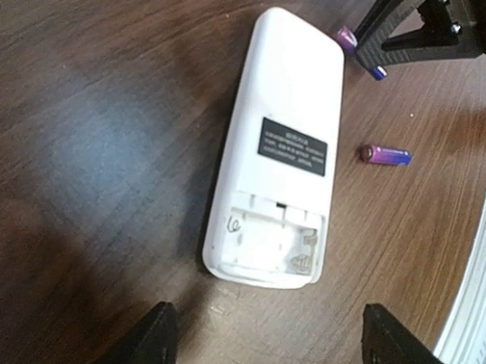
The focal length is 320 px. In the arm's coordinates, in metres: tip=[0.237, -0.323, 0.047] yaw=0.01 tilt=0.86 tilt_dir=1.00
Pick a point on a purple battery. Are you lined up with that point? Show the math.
Purple battery: pixel (378, 155)
Where the gripper would land if lowered vertically: (217, 299)
Offset right in the image ≈ 0.099 m
Offset up in the image ≈ 0.075 m
Image right, in the arm's axes = (cos(yaw), sin(yaw)) = (cos(0.01), sin(0.01)) = (1.000, 0.010)
Image up, in the arm's axes = (-sin(yaw), cos(yaw)) = (-0.010, 1.000)
Move = offset right × image right + offset up × image up = 0.099 × (1.000, 0.010) + 0.075 × (-0.010, 1.000) = (0.098, 0.076) m
New position = tip + move = (0.237, -0.323) + (0.098, 0.076) = (0.335, -0.247) m
Length of the move = √(0.098² + 0.076²) = 0.124 m
Lined up (within 0.02 m)? 0.124 ≥ 0.02, so no
